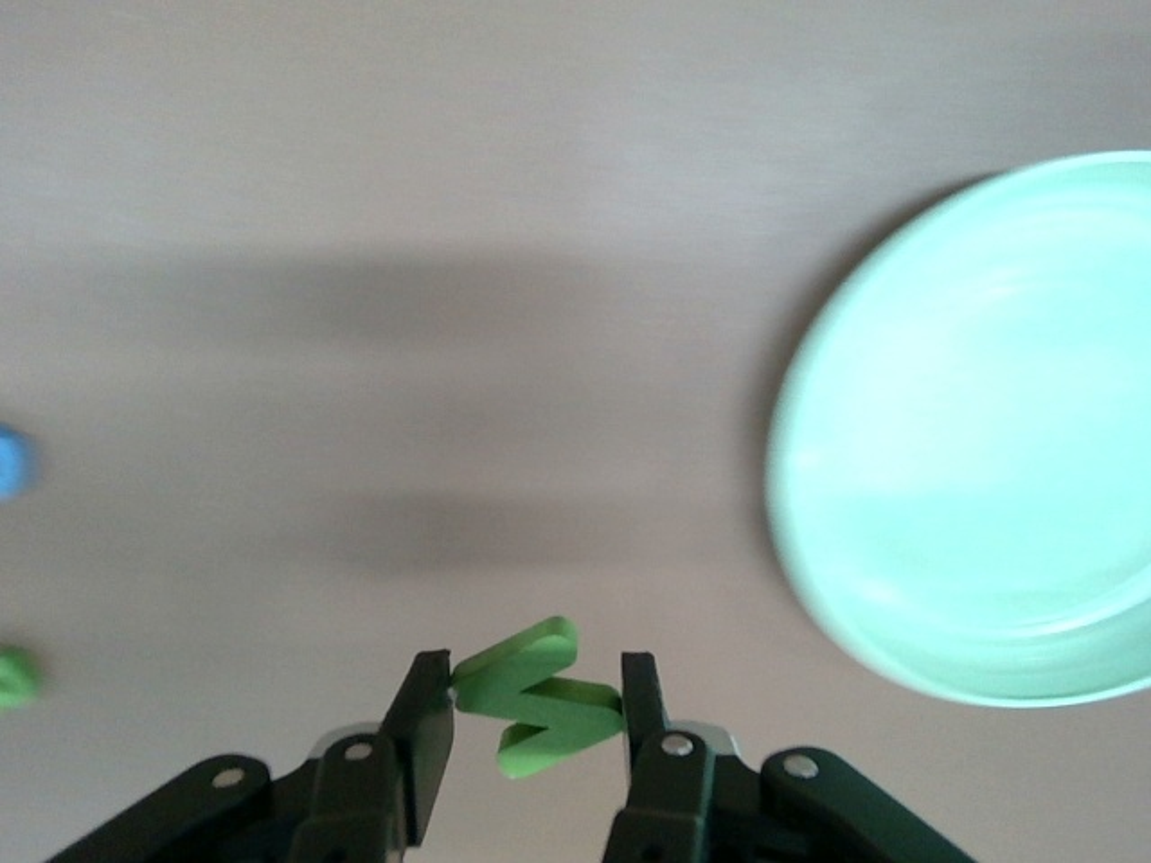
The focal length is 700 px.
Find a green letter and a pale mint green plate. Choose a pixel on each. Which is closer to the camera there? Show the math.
Green letter: at (542, 711), depth ≈ 15.0 cm
Pale mint green plate: at (972, 434), depth ≈ 25.6 cm
Compare the depths: 15.0 < 25.6
Closer to the camera: green letter
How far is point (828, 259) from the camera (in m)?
0.244
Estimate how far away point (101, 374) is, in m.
0.263
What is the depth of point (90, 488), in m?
0.276
